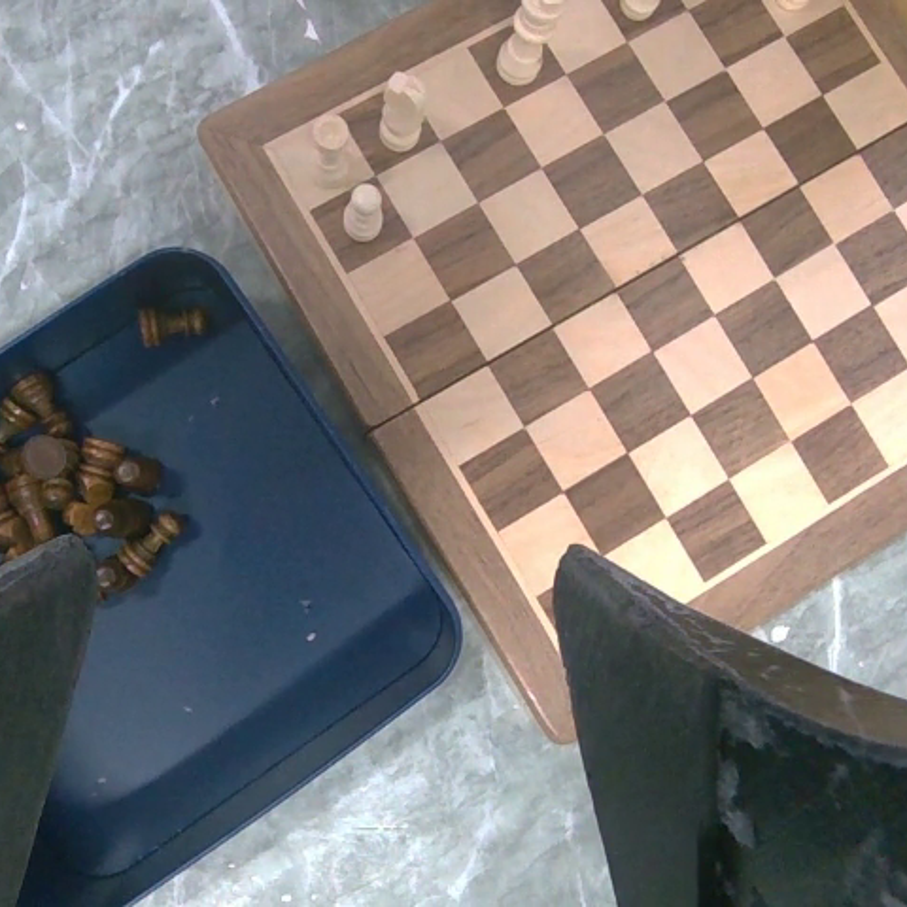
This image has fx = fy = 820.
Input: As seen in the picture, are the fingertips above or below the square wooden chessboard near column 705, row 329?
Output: below
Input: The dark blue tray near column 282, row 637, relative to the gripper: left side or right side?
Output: left
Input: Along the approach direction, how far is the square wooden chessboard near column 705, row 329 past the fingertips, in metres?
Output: 0.170 metres
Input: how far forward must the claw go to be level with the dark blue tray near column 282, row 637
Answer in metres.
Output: 0.074 metres
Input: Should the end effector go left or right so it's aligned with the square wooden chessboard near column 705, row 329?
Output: right
